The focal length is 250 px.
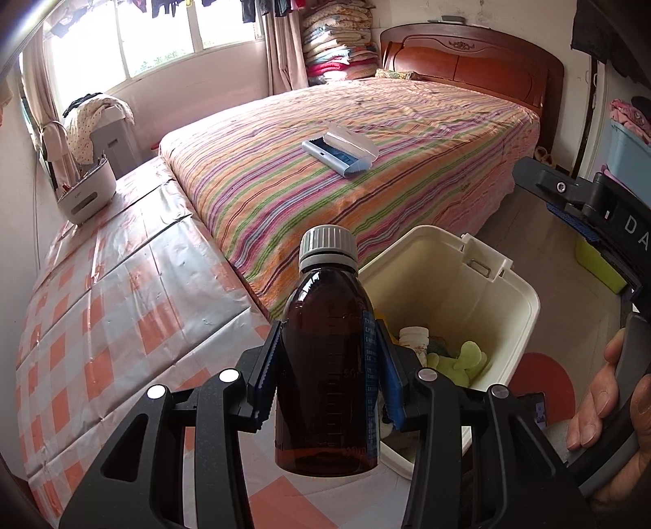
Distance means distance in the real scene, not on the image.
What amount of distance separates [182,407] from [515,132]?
3.916 ft

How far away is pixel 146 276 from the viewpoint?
0.277 metres

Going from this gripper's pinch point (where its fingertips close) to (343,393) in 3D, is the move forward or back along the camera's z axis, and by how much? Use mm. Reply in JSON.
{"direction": "back", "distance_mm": 50}

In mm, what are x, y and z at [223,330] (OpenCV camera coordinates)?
(-95, 57, 213)

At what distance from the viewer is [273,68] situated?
2.023 metres

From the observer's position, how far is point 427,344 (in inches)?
9.38

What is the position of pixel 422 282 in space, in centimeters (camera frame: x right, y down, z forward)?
(12.3, 1.9, 30.6)

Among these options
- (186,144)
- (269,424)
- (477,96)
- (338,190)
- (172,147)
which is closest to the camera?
(269,424)

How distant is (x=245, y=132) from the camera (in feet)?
2.130

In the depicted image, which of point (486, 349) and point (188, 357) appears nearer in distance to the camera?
point (188, 357)

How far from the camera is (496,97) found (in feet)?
3.872

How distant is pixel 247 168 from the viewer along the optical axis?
440mm

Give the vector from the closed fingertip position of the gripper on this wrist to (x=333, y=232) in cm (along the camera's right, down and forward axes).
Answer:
(0.3, -5.2, -0.7)

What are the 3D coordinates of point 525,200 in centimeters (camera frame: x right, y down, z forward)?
(112.0, -38.0, 104.9)

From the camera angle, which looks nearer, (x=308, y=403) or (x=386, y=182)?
(x=308, y=403)

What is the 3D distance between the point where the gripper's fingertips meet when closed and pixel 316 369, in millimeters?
46

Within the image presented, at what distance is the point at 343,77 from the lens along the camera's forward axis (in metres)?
1.900

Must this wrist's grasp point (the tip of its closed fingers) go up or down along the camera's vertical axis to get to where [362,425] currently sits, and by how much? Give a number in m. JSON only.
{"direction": "down", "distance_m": 0.021}

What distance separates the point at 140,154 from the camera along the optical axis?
1.613 metres

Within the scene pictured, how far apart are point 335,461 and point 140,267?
1.186ft

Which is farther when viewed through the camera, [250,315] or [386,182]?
[386,182]

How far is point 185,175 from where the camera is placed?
569 mm

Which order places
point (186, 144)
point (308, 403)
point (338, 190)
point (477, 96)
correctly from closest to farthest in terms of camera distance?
point (308, 403), point (338, 190), point (186, 144), point (477, 96)

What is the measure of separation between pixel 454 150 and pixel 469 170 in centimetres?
8.6

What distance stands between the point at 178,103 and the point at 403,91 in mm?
2125

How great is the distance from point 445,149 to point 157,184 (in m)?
0.689

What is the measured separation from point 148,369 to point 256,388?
200mm
